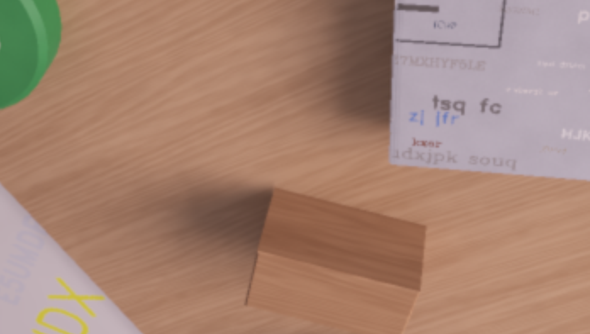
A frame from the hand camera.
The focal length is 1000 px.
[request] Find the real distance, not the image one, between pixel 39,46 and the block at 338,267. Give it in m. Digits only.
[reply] 0.160
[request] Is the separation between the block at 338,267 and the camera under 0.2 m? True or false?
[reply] False
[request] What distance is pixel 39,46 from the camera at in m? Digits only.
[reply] 0.424
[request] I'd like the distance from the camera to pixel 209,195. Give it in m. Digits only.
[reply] 0.489
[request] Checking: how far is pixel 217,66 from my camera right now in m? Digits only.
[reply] 0.439
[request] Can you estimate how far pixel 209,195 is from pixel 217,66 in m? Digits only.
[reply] 0.077
